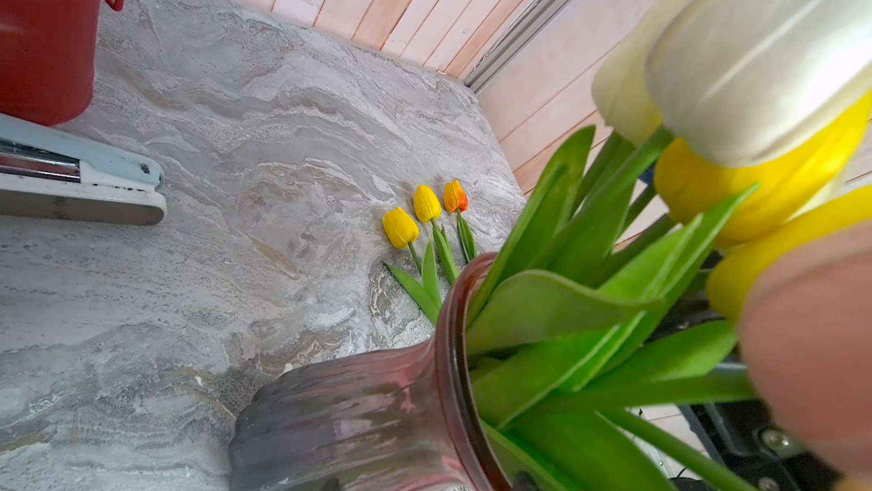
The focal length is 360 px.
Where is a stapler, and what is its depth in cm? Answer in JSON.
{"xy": [19, 167], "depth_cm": 20.1}
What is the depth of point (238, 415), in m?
0.254
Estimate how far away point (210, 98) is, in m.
0.331
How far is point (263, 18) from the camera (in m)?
0.416
